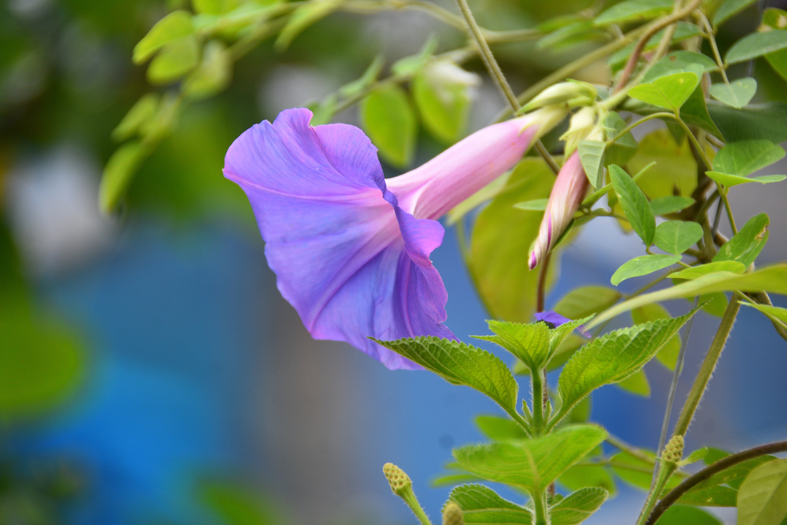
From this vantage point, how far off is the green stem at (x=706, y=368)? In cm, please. 18cm
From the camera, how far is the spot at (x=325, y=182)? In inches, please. 8in
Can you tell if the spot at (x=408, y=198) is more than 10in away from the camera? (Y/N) N
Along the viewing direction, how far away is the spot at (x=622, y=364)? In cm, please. 15cm
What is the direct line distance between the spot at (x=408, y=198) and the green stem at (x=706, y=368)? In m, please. 0.08m
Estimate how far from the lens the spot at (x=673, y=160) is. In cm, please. 23cm
